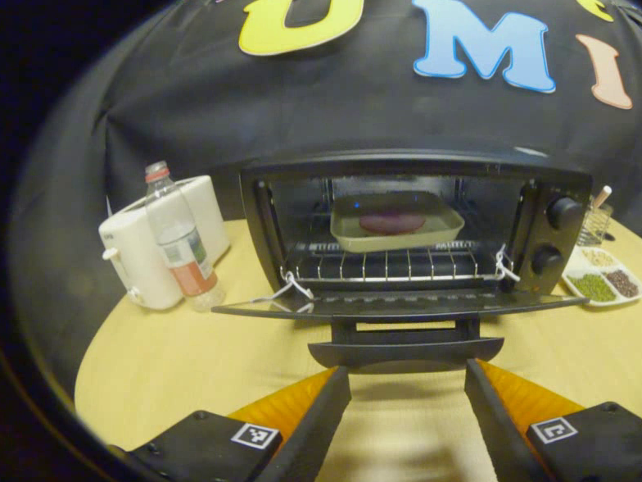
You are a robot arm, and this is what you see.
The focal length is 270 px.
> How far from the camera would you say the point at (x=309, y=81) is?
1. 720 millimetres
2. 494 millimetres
2. 494 millimetres
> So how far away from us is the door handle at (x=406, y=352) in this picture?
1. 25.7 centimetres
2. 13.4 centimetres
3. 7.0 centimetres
2. 13.4 centimetres
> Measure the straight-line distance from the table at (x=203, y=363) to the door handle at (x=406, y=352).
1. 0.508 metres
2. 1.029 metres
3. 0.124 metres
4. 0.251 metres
4. 0.251 metres
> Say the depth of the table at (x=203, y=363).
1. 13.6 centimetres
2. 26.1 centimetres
2. 26.1 centimetres
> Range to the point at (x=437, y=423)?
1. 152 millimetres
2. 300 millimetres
1. 152 millimetres
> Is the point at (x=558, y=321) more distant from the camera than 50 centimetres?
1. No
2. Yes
1. No
